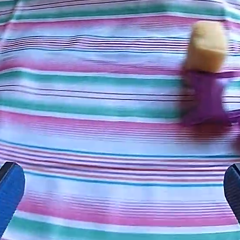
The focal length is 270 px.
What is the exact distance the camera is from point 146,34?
0.361 meters

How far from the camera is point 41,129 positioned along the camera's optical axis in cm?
28.1

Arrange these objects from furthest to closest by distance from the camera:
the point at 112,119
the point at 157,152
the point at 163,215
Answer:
1. the point at 112,119
2. the point at 157,152
3. the point at 163,215

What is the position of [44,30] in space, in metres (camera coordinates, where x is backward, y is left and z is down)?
(-0.384, 0.117, -0.137)

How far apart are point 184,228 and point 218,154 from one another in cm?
8.4

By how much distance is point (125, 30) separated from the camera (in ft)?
1.205

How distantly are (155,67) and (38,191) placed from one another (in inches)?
7.89

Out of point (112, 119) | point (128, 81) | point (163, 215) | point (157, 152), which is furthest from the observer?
point (128, 81)

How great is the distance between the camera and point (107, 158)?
0.259m

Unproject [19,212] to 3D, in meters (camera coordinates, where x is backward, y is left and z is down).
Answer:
(-0.226, 0.093, 0.088)

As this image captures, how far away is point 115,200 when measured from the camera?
23.3cm

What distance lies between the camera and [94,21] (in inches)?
15.10

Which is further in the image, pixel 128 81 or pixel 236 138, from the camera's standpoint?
pixel 128 81

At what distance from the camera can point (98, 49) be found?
0.352 metres

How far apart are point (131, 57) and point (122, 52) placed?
14 millimetres

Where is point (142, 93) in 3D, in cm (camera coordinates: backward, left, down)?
(-30.4, -2.6, -3.0)

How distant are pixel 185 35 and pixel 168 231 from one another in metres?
0.263

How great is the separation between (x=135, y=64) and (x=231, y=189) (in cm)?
25.1

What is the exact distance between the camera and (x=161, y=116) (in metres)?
0.285

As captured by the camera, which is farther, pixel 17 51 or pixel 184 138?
pixel 17 51

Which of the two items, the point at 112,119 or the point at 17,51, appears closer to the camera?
the point at 112,119

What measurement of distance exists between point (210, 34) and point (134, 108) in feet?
0.379

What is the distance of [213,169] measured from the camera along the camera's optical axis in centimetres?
24.4
